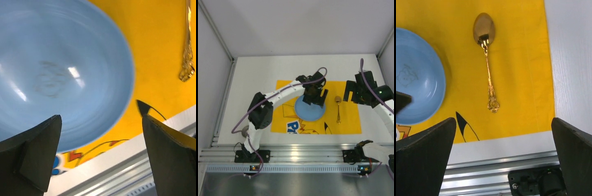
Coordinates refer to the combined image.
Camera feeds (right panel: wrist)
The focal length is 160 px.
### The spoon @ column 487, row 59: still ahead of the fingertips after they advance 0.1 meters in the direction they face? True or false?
True

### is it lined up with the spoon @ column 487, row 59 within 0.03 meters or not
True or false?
False

